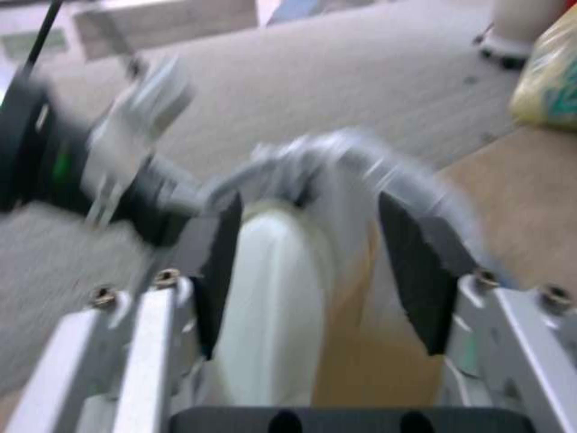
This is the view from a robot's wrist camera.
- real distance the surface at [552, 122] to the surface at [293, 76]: 1033 millimeters
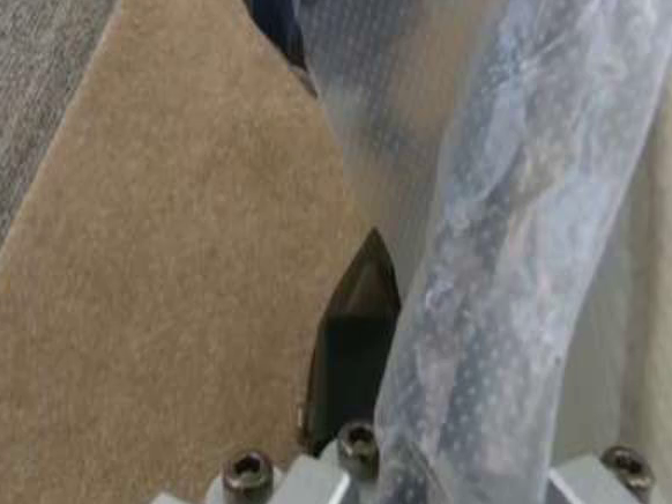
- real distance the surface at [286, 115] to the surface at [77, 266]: 210 millimeters
